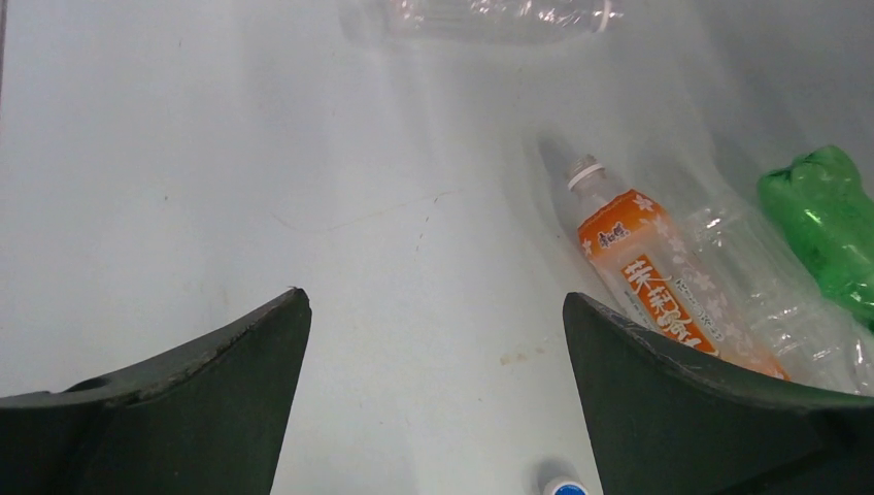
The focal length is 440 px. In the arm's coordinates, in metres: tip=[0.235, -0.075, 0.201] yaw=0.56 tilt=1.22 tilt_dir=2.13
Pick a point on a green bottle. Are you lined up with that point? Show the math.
Green bottle: pixel (817, 205)
Going straight down, the gripper lands at: (437, 357)
Error right in the picture ≈ 0.279 m
Error up in the picture ≈ 0.101 m
Picture right, in the arm's axes = (cos(yaw), sin(yaw)) = (cos(0.56), sin(0.56)) = (0.847, 0.531)
Picture up, in the arm's axes = (-sin(yaw), cos(yaw)) = (-0.531, 0.847)
Move = error right × picture right + error up × picture up = 0.279 × (0.847, 0.531) + 0.101 × (-0.531, 0.847) = (0.183, 0.234) m
New position = tip + move = (0.235, -0.075) + (0.183, 0.234) = (0.418, 0.159) m
Length of the move = √(0.183² + 0.234²) = 0.297 m
Lined up (within 0.02 m)? 0.297 ≥ 0.02, so no
